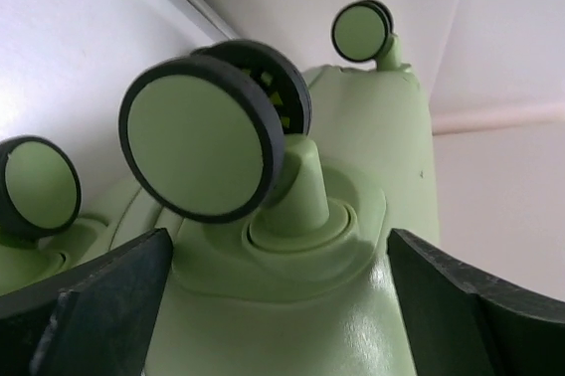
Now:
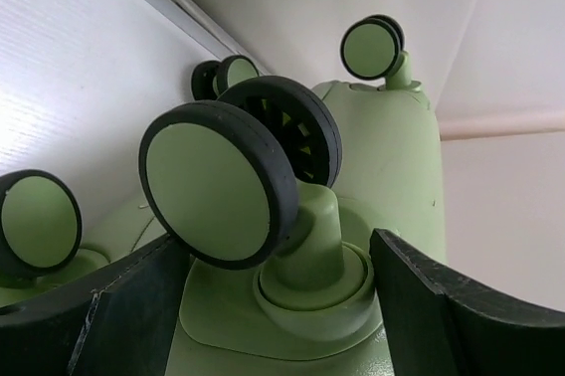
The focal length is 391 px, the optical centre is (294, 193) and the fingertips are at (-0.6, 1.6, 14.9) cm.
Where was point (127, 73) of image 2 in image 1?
[126, 48]
